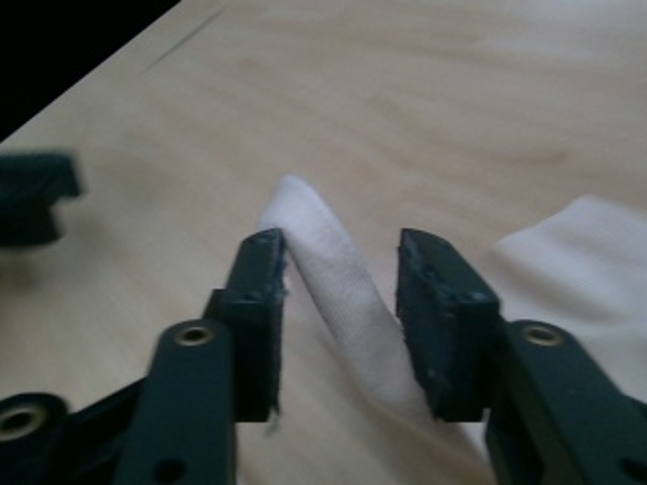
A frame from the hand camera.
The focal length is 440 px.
- the surface at x=504, y=399 depth from viewpoint (centimetres): 7
- d(the surface at x=1, y=417, the surface at x=504, y=399) (centimetres): 7
- depth reading for the surface at x=587, y=65 (centimetres): 20
- the surface at x=490, y=300 camera depth (centimetres): 8
- z offset the surface at x=273, y=263 from the surface at x=1, y=417 (centimetres): 3
